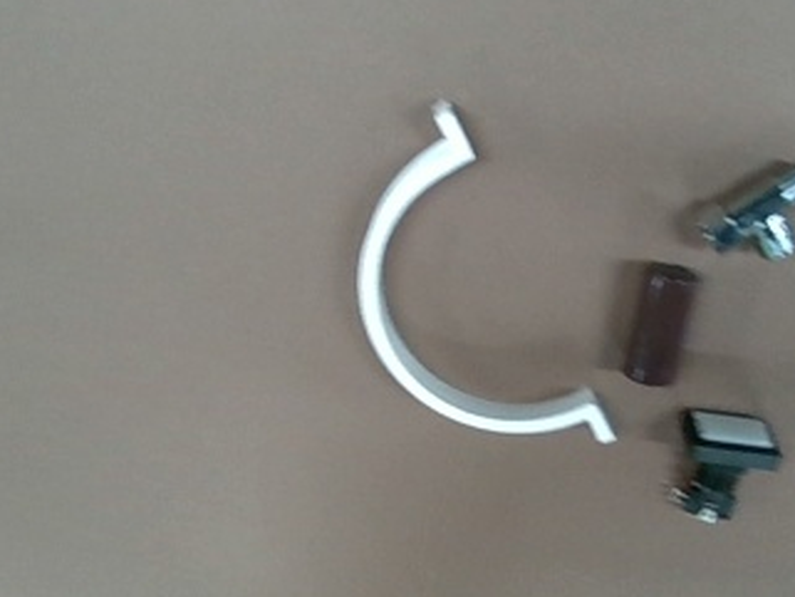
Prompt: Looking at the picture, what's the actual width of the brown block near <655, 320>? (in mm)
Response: 31 mm or so.

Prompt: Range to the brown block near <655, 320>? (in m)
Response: Approximately 0.501 m.

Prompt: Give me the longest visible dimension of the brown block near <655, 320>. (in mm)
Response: 64 mm.

